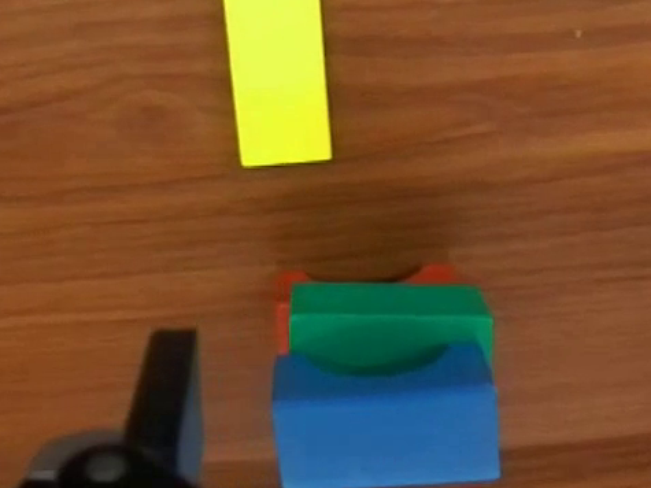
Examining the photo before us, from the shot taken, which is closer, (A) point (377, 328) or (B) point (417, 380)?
(B) point (417, 380)

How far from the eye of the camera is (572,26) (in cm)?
32.8

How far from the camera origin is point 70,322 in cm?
36.4

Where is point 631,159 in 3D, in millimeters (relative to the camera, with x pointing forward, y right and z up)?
(344, 104, 29)

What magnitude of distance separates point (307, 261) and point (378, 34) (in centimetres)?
8.3

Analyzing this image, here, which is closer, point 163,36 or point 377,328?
point 377,328

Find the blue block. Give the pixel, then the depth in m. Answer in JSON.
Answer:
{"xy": [388, 422], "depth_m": 0.269}

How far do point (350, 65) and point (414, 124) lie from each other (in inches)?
1.16

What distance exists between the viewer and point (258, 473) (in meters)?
0.387

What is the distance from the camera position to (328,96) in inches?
12.51

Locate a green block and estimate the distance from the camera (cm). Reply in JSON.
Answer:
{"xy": [388, 313], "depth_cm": 29.8}

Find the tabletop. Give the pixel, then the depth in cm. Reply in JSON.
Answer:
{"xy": [45, 124], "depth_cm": 33.9}

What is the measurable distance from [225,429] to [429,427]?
132 mm

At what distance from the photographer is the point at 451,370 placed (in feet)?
0.909

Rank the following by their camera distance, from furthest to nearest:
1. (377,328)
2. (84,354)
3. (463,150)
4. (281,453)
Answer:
(84,354)
(463,150)
(377,328)
(281,453)

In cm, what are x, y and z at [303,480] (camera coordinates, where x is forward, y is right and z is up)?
(27.6, -0.6, -6.5)

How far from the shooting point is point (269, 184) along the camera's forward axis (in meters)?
0.347

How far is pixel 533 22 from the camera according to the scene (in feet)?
1.073

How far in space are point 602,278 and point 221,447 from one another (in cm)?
15.5

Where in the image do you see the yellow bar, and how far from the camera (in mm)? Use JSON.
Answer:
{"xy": [273, 14], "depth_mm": 306}

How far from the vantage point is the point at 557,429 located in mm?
381
